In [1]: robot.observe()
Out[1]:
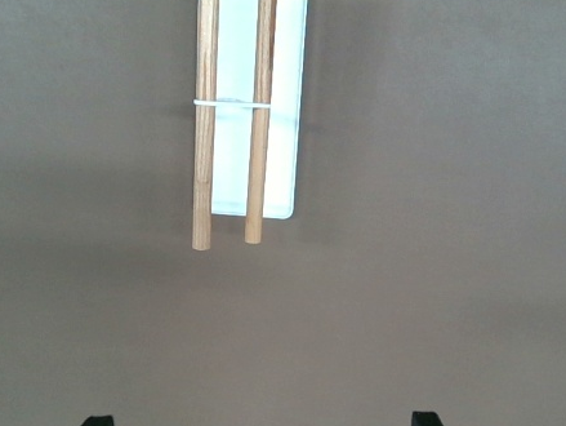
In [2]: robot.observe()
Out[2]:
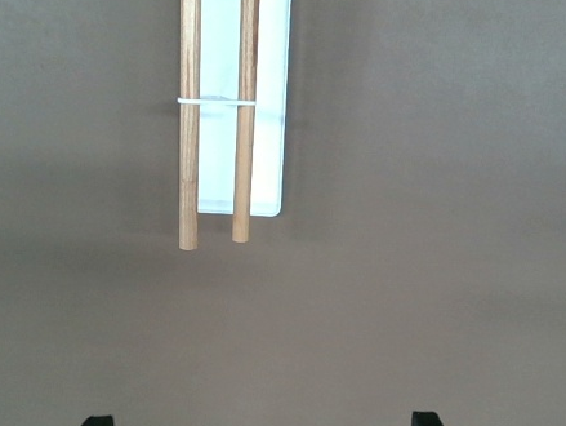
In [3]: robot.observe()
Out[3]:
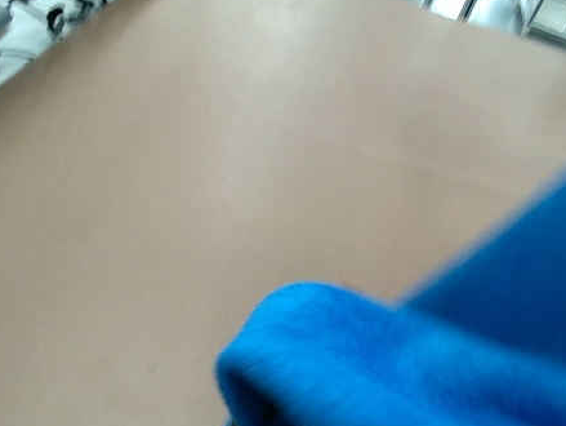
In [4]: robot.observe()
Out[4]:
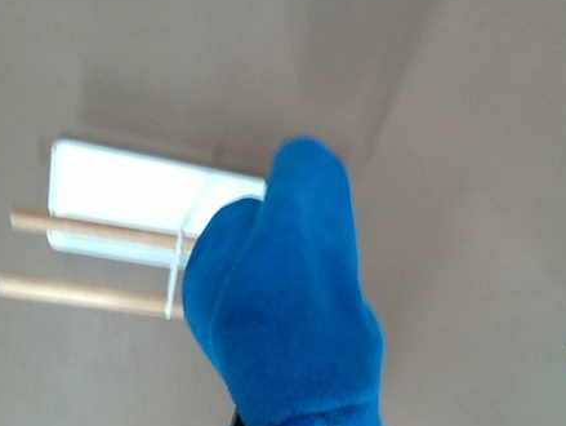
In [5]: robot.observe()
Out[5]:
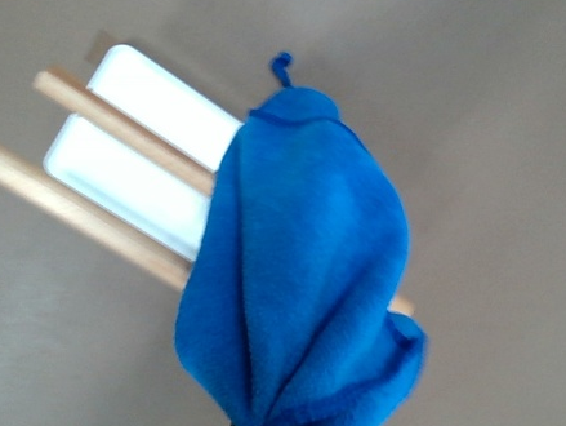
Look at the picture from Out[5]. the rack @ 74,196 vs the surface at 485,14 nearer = The rack @ 74,196
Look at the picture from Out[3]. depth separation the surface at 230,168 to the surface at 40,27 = 0.130 m
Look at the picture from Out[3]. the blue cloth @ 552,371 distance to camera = 0.132 m
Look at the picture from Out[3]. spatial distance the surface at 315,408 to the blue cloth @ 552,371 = 0.071 m
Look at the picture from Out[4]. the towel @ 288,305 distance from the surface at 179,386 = 0.490 m
